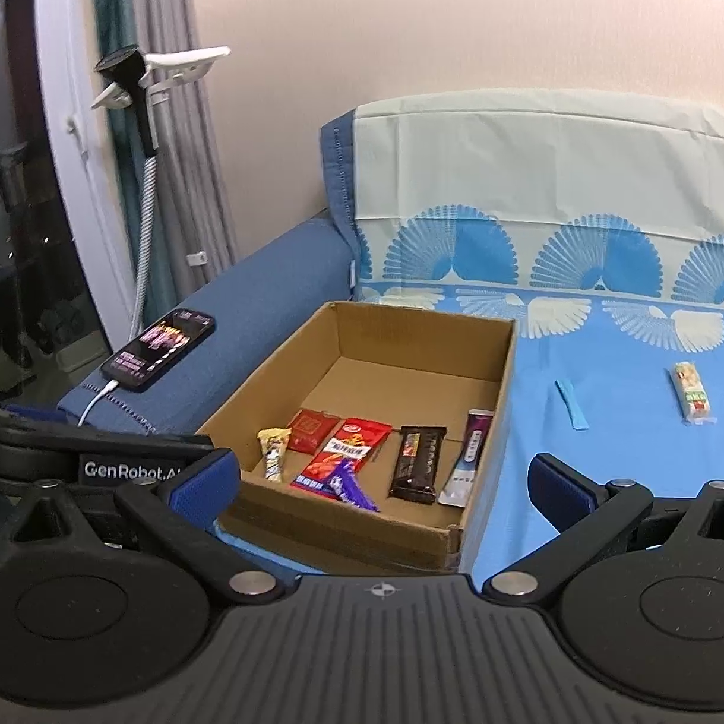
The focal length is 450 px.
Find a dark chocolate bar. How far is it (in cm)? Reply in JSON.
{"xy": [418, 464], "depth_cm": 47.3}
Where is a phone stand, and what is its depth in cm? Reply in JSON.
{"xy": [144, 130], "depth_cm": 74.6}
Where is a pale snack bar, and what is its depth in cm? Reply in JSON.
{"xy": [692, 397], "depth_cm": 52.9}
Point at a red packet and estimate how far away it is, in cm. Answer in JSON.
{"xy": [347, 451], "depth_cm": 51.1}
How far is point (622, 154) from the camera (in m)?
0.686
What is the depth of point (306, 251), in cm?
80.4
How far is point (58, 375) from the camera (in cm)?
124.0
